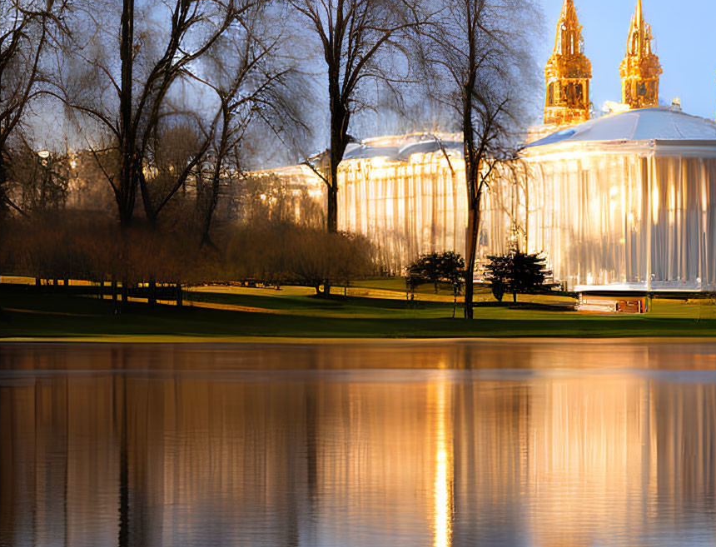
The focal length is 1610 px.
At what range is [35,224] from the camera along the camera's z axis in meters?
60.9

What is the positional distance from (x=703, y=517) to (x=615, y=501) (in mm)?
1184

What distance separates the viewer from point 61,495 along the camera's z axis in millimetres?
14965

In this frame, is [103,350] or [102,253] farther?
[102,253]

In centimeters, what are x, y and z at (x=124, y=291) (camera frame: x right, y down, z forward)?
(-906, 71, 6205)

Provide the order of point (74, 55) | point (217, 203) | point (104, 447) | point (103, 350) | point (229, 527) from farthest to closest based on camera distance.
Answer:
point (217, 203) → point (74, 55) → point (103, 350) → point (104, 447) → point (229, 527)

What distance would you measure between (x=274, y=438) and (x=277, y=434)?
52 centimetres

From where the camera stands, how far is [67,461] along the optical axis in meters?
17.7

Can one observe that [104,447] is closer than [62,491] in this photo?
No

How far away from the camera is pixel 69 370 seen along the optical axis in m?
35.2

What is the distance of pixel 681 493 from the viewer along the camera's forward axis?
15547 mm

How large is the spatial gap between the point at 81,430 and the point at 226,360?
1960 centimetres

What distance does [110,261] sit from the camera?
6012 cm

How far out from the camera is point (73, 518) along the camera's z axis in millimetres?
13571

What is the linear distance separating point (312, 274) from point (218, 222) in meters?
7.99

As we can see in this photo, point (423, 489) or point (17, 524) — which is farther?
point (423, 489)

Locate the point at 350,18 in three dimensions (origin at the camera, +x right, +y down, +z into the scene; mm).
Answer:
(-304, -10394, 66213)

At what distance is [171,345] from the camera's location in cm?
4929

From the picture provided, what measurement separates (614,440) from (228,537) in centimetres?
895

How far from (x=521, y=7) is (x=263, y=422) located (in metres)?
45.6

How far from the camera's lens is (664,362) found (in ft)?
137

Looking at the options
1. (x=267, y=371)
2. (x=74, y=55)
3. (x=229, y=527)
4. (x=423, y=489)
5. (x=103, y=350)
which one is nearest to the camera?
(x=229, y=527)

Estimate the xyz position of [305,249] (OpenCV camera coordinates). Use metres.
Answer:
(-2.45, -1.11, 74.28)
